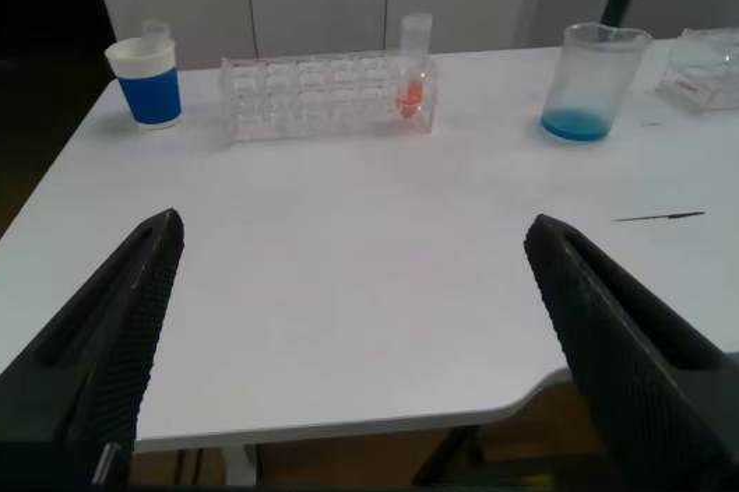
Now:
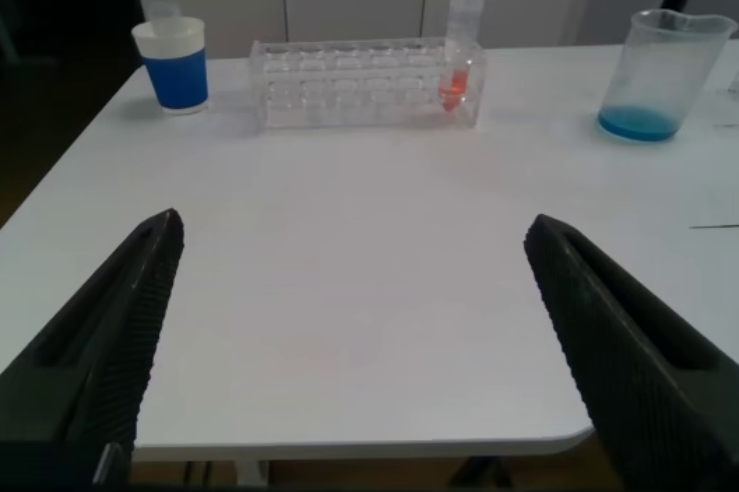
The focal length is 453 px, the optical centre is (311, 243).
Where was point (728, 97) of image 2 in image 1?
[655, 96]
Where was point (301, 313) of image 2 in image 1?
[278, 314]
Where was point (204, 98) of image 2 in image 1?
[178, 112]
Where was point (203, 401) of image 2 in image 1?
[195, 397]
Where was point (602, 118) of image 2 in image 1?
[544, 121]
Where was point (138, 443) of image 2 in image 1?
[139, 439]
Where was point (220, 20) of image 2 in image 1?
[186, 25]
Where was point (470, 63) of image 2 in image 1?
[423, 76]
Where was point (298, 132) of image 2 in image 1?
[268, 143]
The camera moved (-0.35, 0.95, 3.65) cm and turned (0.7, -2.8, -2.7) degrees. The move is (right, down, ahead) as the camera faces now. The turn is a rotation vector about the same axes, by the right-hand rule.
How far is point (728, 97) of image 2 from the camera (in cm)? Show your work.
Match in image 1: (655, 96)
Lens distortion: small
With the camera's turn undone = (655, 96) rotated by (-0.7, 2.8, 2.7) degrees = (697, 114)
Disparity in x = 697 - 728 = -31 px
Pixels from centre = 697 - 311 = 386 px
Depth = (focal length * move right - pixels from centre * move ahead) / disparity = (453 * (-0.35) - 386 * 3.65) / (-31) = (-158.55 - 1408.9) / (-31) = -1567.45 / (-31) = 50.6 cm
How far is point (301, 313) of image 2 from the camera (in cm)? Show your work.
Match in image 1: (278, 314)
Lens distortion: small
With the camera's turn undone = (278, 314) rotated by (-0.7, 2.8, 2.7) degrees = (297, 318)
Disparity in y = 318 - 313 = 5 px, too small to triangulate
Depth by eye ≈ 29.6 cm
